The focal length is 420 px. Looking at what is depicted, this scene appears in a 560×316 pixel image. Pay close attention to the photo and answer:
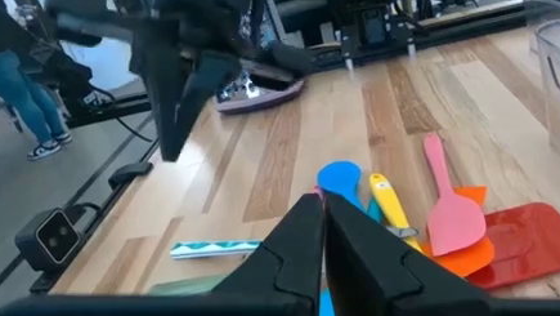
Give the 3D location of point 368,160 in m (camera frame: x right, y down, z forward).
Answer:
(0.096, 0.003, 0.452)

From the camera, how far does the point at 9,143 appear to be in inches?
145.99

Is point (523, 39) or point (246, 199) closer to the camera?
point (246, 199)

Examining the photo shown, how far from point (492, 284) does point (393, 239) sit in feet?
0.774

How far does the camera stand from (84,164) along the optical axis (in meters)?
2.833

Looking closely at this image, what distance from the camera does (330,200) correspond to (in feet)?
0.333

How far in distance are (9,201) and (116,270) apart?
2682 mm

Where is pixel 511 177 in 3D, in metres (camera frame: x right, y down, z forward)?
(0.204, 0.017, 0.364)

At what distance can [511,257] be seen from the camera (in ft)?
0.931

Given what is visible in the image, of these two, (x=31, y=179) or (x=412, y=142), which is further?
(x=31, y=179)

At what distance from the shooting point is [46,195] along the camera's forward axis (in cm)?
255.8

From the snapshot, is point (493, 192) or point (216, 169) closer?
point (493, 192)

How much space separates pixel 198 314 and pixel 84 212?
0.509 meters

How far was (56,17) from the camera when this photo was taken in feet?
0.853

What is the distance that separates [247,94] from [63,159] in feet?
9.117

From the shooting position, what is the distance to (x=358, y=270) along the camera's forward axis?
0.072 meters

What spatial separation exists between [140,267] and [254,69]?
0.220 meters

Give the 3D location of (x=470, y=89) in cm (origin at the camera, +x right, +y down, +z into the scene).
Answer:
(24.5, -8.8, 52.9)

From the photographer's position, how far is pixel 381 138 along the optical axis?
48.5cm

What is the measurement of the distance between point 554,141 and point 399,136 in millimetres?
153

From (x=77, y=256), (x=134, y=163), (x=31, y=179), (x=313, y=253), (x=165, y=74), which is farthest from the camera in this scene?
(x=31, y=179)

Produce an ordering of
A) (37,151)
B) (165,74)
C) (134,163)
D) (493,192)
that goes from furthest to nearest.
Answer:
(37,151) > (134,163) > (493,192) > (165,74)

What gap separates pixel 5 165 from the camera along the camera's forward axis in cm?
322.8
